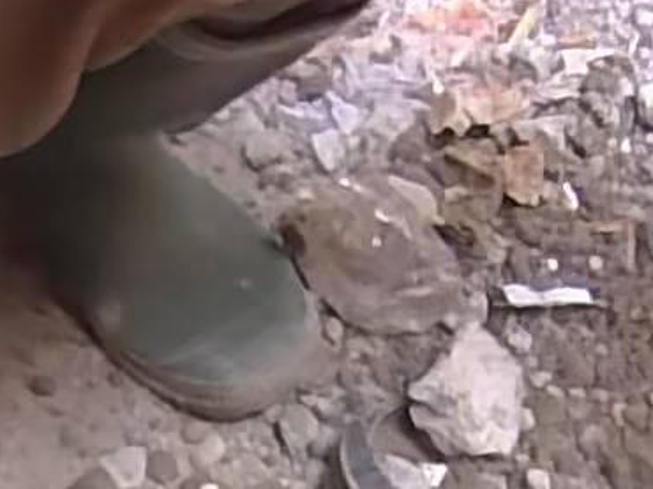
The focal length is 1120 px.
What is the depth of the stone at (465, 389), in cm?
55.2
